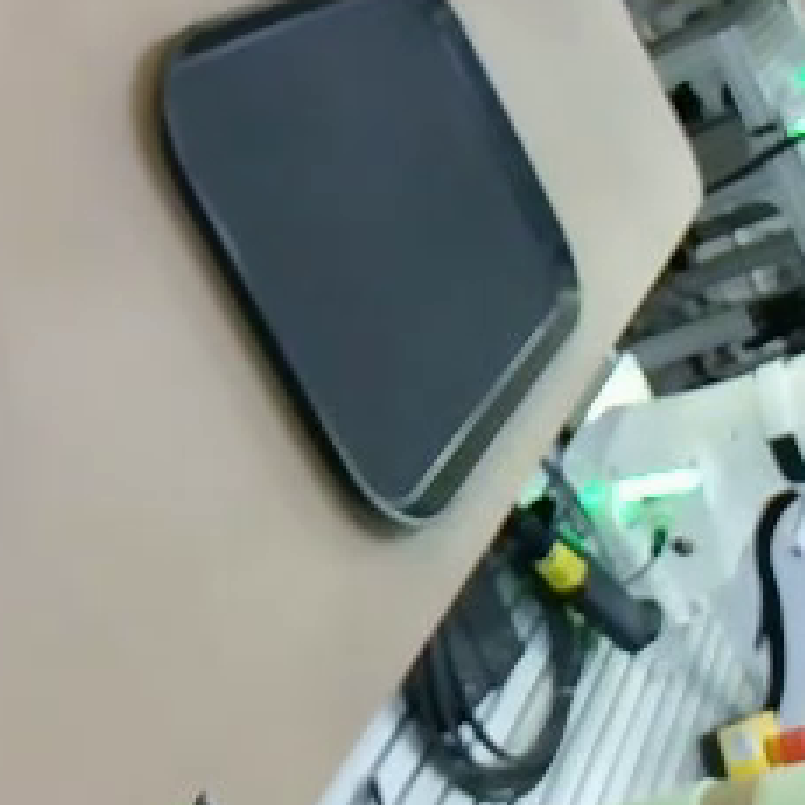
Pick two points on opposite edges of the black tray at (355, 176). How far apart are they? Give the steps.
True size ≈ 26.1 cm
Opposite edges: (269, 3), (488, 442)
Size in the image = sqrt((488 - 269)^2 + (442 - 3)^2) = 491 px
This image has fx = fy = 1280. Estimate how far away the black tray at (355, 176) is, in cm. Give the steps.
Depth = focal length * true size / size in the image = 1280 * 26.1 / 491 = 68.0 cm
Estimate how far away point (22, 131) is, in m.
0.468
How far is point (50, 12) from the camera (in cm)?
50.1
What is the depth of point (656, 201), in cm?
109.4
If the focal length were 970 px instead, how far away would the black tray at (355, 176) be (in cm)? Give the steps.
Depth = focal length * true size / size in the image = 970 * 26.1 / 491 = 51.6 cm
